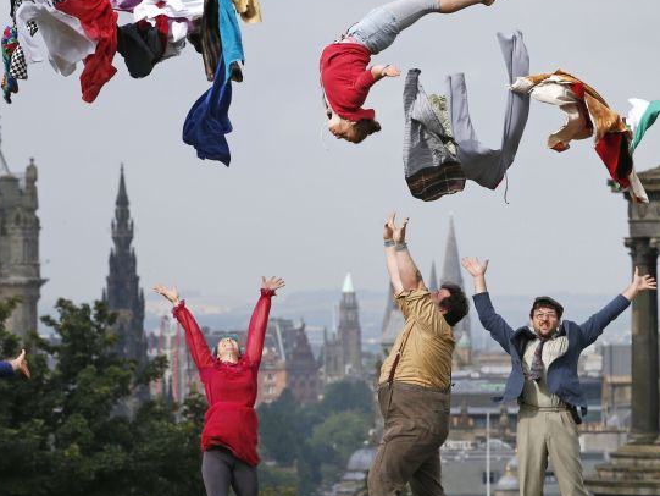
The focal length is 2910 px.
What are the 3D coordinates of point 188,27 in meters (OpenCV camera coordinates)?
(-1.16, -1.80, 23.78)

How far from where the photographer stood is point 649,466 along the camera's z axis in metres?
57.6

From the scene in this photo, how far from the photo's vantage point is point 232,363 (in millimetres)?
24663

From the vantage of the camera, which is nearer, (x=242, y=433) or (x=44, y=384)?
(x=242, y=433)

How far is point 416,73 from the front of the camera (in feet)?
78.2

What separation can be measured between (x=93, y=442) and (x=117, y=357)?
9324 millimetres

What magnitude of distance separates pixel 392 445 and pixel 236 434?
1589mm

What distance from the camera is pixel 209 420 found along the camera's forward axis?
24468 millimetres

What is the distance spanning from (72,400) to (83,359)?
2.53 metres

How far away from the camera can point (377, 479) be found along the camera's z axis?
23655mm

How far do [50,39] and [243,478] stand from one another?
4.08 metres

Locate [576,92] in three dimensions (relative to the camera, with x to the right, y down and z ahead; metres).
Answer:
(1.98, -1.25, 23.41)

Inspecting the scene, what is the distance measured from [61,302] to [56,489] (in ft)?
30.1

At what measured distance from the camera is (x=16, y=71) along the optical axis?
77.2ft

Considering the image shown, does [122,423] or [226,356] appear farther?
[122,423]

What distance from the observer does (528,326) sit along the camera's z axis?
2458cm

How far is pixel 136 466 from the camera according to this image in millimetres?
56840

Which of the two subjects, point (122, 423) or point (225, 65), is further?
point (122, 423)

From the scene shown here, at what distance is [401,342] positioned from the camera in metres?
23.9

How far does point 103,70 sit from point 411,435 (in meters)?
3.90

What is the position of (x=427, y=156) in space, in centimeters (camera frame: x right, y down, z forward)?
(79, -73, 2349)
